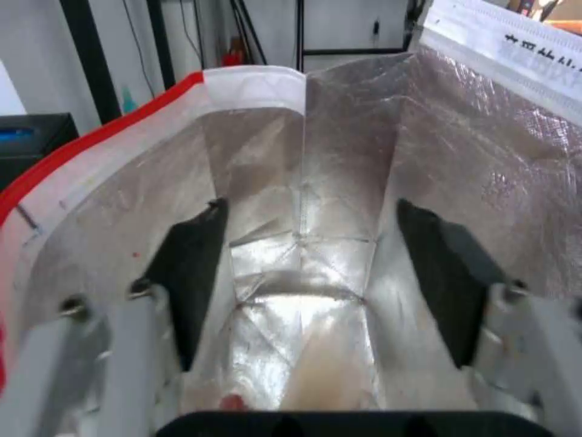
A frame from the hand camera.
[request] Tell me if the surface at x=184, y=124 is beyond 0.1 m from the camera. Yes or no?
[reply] Yes.
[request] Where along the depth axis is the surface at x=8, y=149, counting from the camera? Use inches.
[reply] 21.7 in from the camera.
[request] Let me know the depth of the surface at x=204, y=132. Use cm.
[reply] It's 27.5 cm away.
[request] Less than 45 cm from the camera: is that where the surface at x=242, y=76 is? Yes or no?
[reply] Yes.
